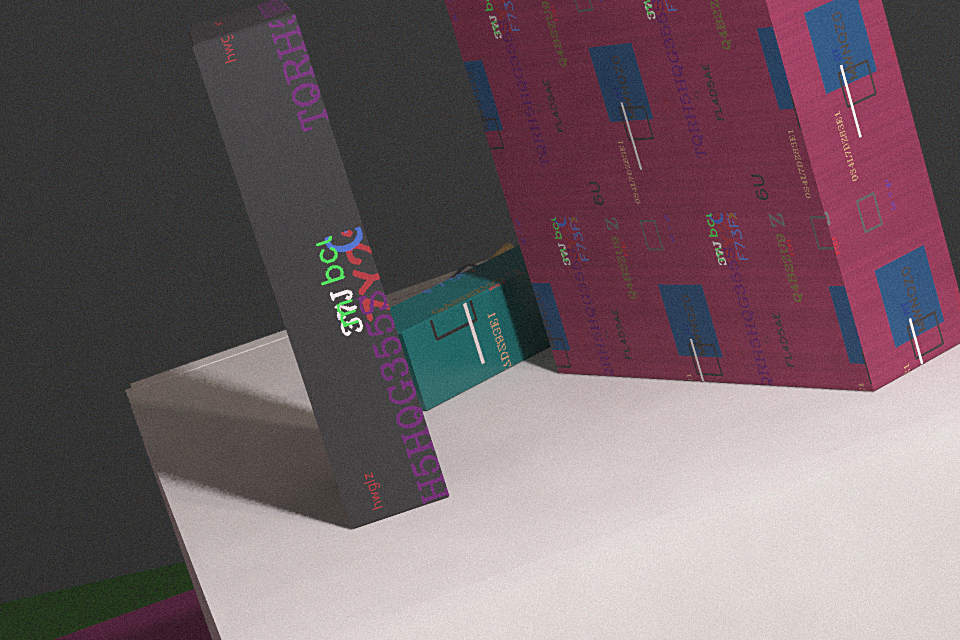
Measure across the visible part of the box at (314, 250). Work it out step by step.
Physical size ≈ 20.1 cm
Opposite edges: (237, 11), (400, 513)
Size in pixels = √((400 − 237)² + (513 − 11)²) = 528 px
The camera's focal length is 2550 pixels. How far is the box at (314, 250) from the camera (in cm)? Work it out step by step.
Depth = focal length × physical size ÷ size in pixels = 2550 × 20.1 ÷ 528 = 97.1 cm
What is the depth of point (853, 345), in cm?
93.3
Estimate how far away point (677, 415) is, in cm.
98.1
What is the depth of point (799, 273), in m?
0.94
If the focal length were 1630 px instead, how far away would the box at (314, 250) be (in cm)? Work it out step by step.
Depth = focal length × physical size ÷ size in pixels = 1630 × 20.1 ÷ 528 = 62.1 cm
